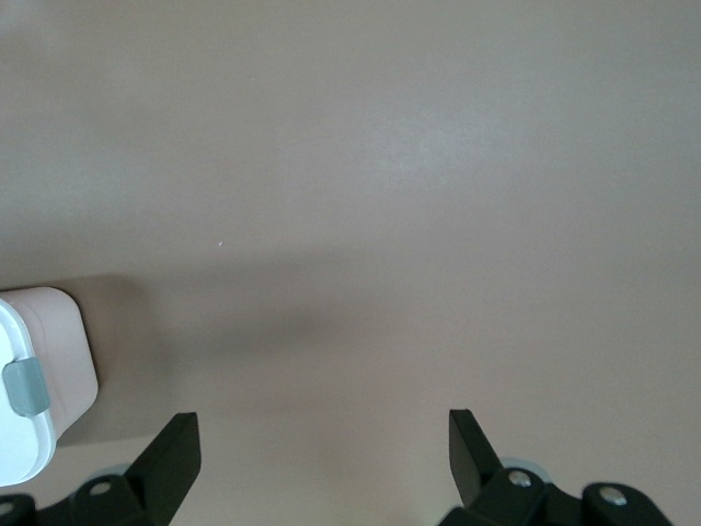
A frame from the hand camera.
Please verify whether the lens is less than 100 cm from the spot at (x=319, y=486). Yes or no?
yes

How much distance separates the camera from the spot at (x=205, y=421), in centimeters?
about 64.7 cm

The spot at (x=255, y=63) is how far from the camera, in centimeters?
about 55.8 cm

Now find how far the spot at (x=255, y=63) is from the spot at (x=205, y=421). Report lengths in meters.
about 0.524 m

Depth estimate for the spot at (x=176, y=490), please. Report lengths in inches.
about 5.3 in

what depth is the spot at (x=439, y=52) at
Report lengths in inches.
about 21.6 in

